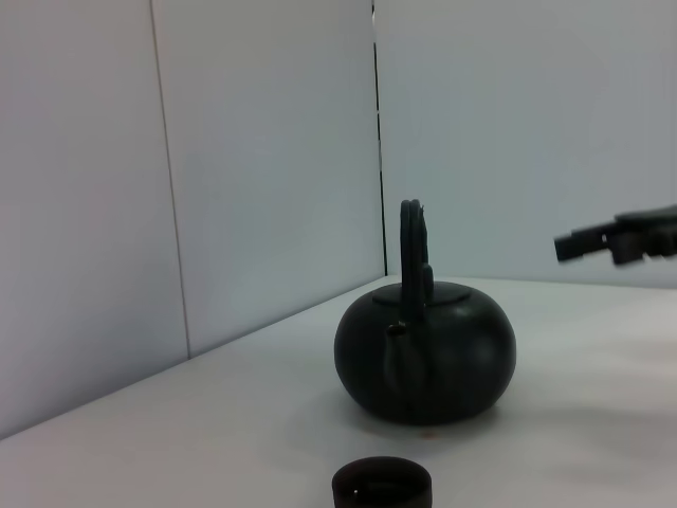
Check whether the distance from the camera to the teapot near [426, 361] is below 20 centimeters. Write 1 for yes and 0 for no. 0
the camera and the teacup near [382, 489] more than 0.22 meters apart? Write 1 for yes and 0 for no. 1
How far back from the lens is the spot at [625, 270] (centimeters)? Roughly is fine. 81 centimeters
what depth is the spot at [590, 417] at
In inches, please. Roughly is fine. 18 inches
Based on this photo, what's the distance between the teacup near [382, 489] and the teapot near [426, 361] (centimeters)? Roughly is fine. 10 centimeters
